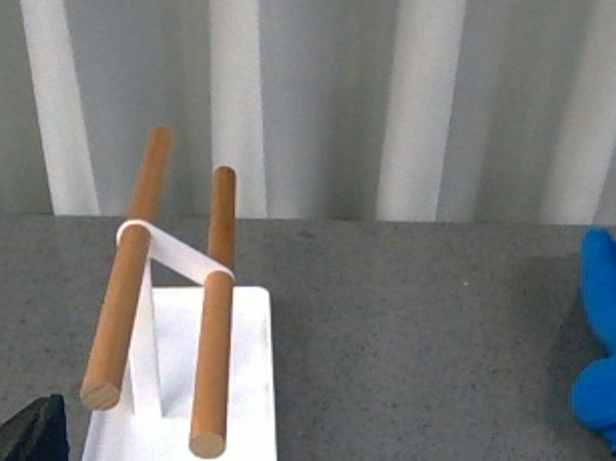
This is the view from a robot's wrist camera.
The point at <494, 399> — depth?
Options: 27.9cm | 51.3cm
51.3cm
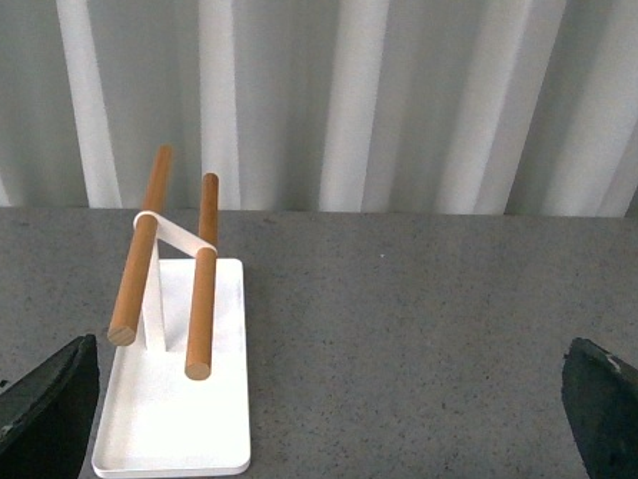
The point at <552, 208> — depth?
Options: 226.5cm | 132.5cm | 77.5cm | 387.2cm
77.5cm
